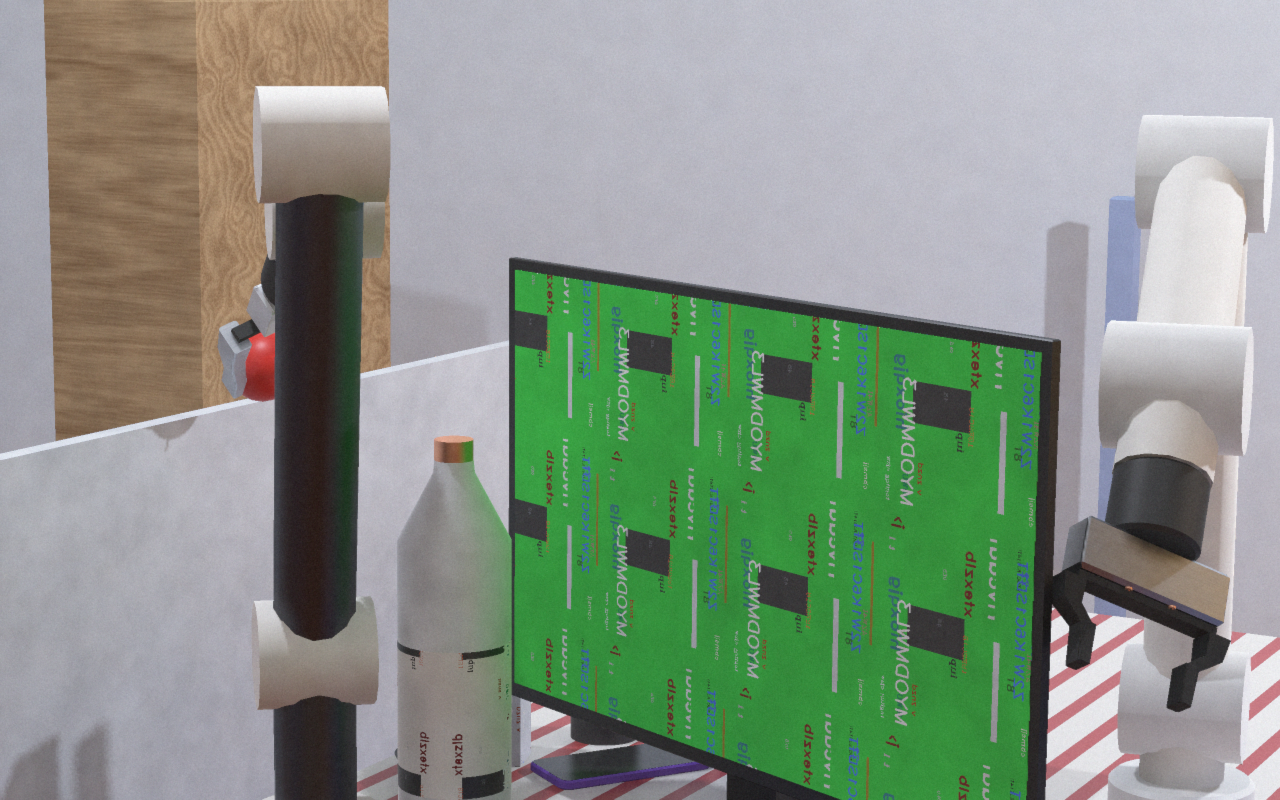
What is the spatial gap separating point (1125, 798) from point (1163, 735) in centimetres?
6.0

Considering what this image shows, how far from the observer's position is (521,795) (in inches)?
85.49

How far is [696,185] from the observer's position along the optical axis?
450.6 cm

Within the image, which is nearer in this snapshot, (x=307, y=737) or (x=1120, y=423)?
(x=1120, y=423)

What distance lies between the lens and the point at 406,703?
2.035m

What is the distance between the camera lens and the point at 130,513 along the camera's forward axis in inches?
91.80

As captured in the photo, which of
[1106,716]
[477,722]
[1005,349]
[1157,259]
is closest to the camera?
[1005,349]

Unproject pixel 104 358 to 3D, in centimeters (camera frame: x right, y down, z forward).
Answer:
(-67.0, -5.2, 333.6)

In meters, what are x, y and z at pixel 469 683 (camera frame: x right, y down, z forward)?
(-0.129, 0.214, 2.017)

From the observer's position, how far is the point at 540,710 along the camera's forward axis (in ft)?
7.936

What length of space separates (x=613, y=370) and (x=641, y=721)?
0.890 feet

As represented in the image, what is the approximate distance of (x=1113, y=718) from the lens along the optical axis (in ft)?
7.905

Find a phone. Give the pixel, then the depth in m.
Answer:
(611, 766), 2.224 m

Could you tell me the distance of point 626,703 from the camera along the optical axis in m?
2.066

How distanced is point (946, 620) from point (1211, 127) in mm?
465

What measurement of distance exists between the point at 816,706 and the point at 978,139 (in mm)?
2627

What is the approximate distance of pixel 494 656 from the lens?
202.6cm

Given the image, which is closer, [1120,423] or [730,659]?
[1120,423]
